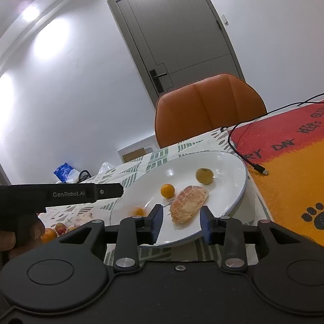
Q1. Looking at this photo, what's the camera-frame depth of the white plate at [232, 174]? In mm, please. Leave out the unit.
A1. 241

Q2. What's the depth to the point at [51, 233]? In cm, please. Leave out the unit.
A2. 32.3

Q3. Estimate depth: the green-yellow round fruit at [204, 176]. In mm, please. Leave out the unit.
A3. 275

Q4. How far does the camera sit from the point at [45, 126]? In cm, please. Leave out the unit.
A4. 187.3

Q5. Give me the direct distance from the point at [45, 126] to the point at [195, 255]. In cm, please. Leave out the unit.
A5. 227.3

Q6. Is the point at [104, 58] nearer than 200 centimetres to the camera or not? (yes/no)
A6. Yes.

